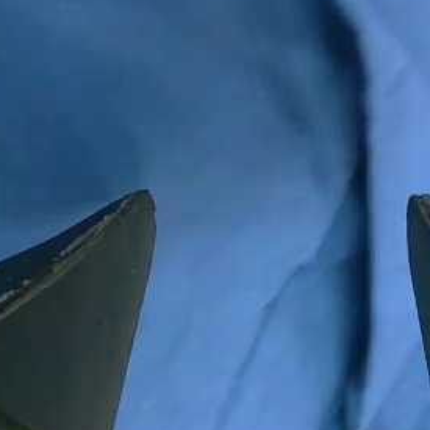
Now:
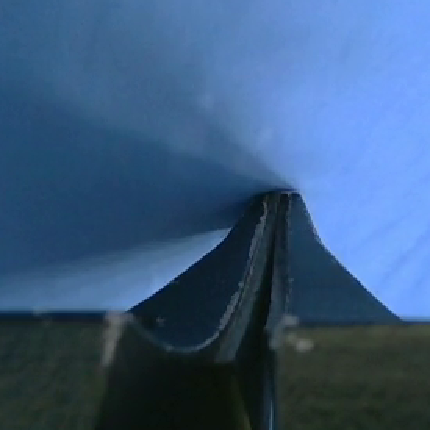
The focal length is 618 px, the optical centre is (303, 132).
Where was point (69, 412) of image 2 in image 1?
on the gripper
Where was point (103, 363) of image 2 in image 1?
on the gripper
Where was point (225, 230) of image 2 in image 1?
on the gripper
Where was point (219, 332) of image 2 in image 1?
on the gripper
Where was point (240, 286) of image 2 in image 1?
on the gripper
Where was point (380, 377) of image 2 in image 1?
on the gripper
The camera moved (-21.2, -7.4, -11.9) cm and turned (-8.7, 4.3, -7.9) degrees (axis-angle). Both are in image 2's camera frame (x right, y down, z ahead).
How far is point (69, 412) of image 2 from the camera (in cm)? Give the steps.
Match in image 1: it moves with the camera, so can't triangulate
Depth ≈ 3.0 cm
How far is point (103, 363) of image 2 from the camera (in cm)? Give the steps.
Match in image 1: it moves with the camera, so can't triangulate
Depth ≈ 3.2 cm
